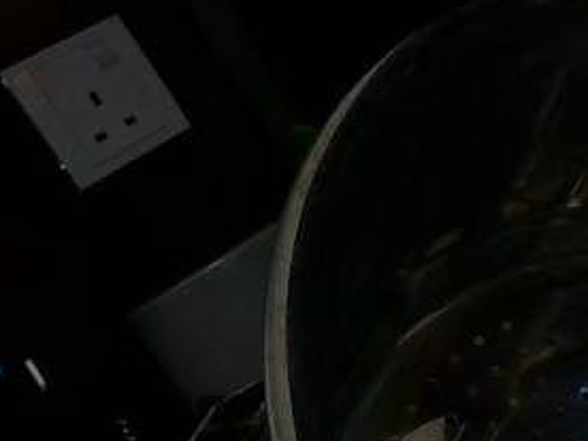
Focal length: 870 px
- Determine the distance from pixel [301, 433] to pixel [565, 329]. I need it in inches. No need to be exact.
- About 4 inches apart.
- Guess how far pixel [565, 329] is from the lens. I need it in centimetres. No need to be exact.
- It's about 17 centimetres away.
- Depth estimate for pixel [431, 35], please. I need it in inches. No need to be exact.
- That's 5 inches.
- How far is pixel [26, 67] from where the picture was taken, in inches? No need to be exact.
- The depth is 22 inches.
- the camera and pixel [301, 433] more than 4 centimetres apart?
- Yep.
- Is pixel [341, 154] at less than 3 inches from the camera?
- Nope.
